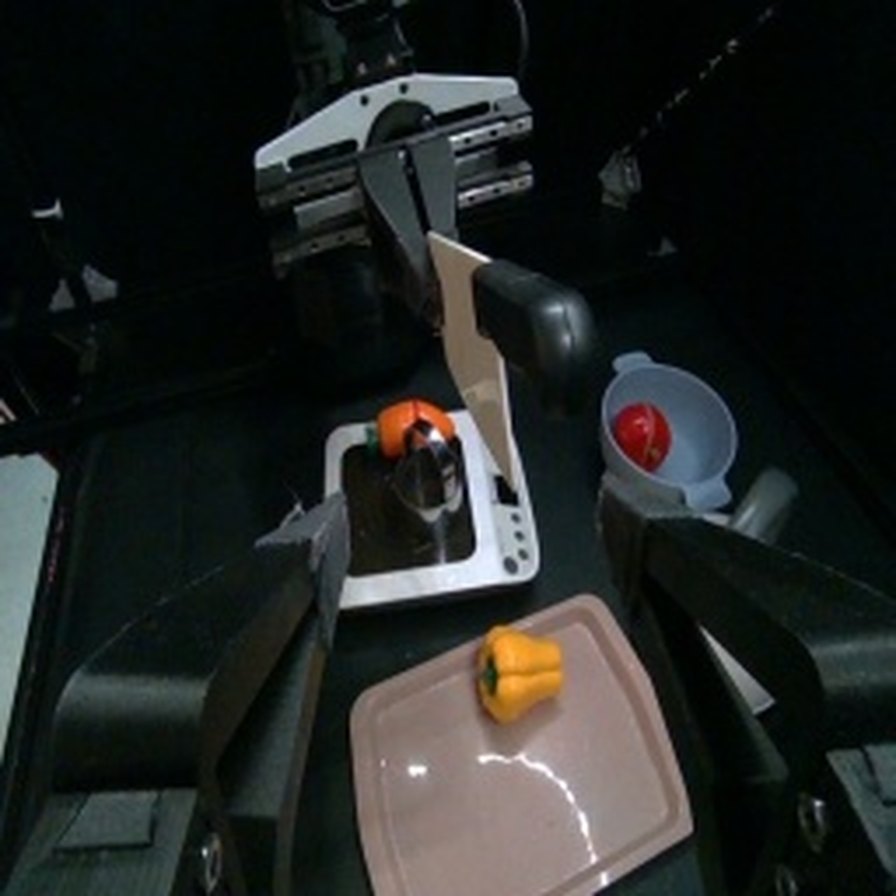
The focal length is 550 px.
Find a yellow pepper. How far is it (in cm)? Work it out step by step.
Location: (519, 666)
Edge pixels: (477, 675), (561, 675)
Size in pixels = 561 - 477 = 84 px
Actual size ≈ 6.2 cm
Distance = focal length · actual size / size in pixels = 550 · 6.2 / 84 = 40.6 cm
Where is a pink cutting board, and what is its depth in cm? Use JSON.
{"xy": [456, 789], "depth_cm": 38.3}
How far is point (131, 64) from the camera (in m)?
0.581
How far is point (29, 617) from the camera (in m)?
0.464
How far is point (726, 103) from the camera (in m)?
0.622
